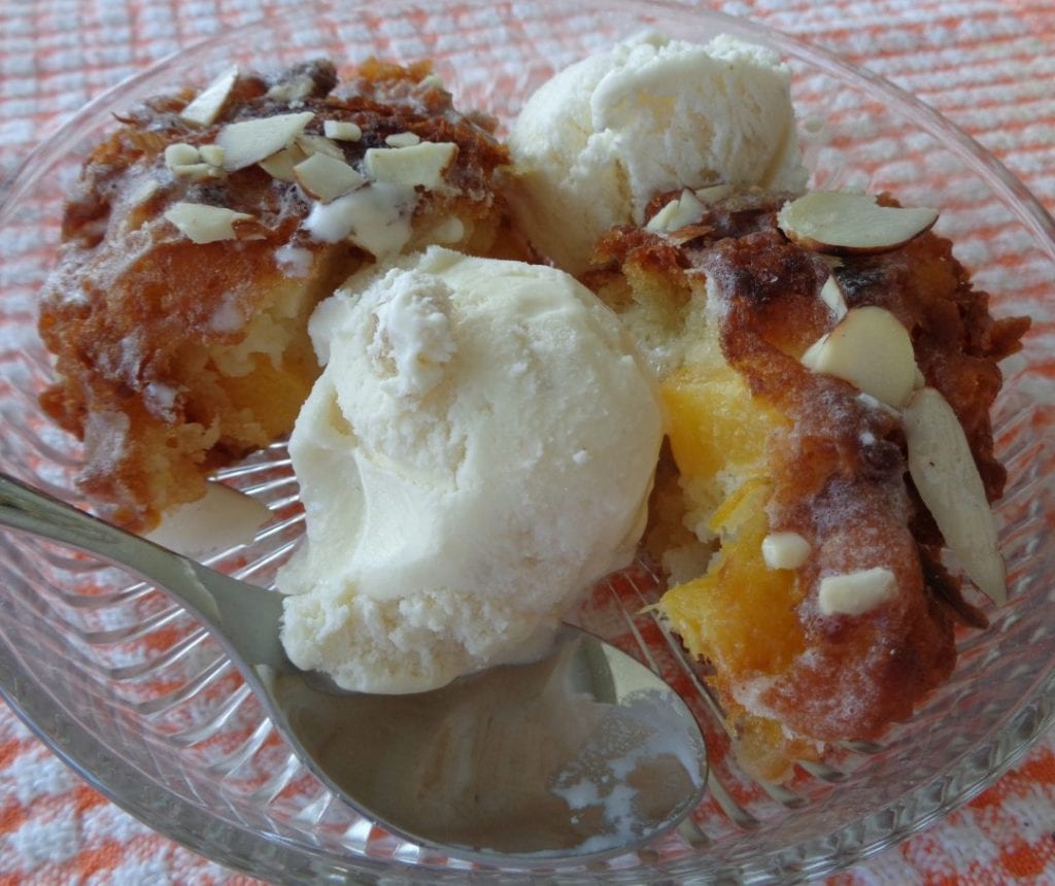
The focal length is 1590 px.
Estimate how far from the lens the scoop of vanilla ice cream at pixel 463,470 is. I need it in meters. Answer in JSON.
=> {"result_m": 0.173}
the scoop of vanilla ice cream at pixel 463,470 how wide
I need it in meters. Answer in JSON.
=> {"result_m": 0.050}
Okay, and how long is the sliced almond at pixel 953,488 (meters)? Answer in JSON.
=> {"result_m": 0.025}
